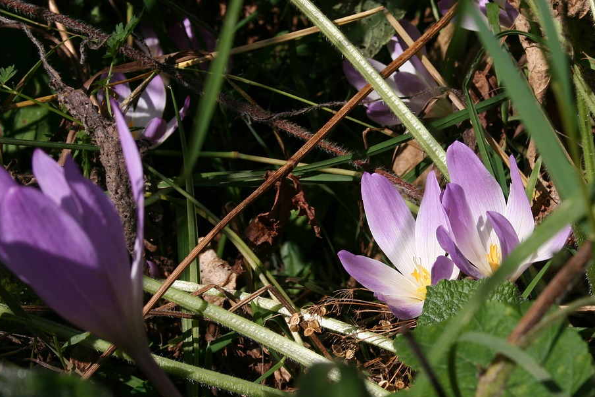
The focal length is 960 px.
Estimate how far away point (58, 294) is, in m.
0.223
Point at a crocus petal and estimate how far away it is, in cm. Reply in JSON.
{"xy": [139, 196], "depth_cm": 23.7}
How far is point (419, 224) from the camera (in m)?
0.343
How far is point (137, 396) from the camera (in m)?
0.371
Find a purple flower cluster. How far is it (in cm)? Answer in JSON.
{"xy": [445, 231], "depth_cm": 30.9}
